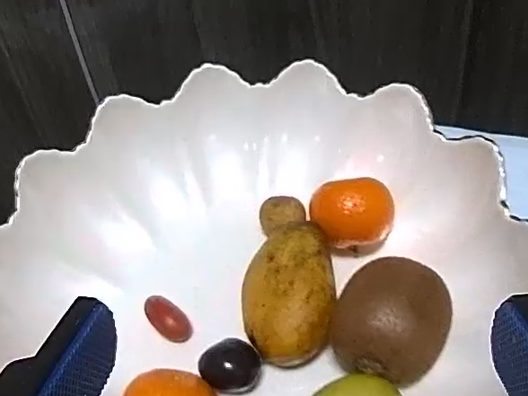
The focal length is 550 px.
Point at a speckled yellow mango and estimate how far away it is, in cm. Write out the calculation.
Pixel: (288, 293)
Endpoints: (241, 302), (336, 290)
Size in pixels = sqrt((336 - 241)^2 + (302 - 290)^2) = 96 px
Actual size: about 4.7 cm
Depth = focal length * actual size / size in pixels = 550 * 4.7 / 96 = 26.9 cm
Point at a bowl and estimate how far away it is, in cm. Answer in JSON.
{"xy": [134, 179], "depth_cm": 32.3}
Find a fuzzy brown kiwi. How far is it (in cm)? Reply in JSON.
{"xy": [391, 320], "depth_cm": 23.0}
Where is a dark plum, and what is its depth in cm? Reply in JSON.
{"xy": [230, 365], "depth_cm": 24.2}
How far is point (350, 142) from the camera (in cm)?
33.2
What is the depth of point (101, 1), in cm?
42.7
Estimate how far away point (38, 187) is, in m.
0.288
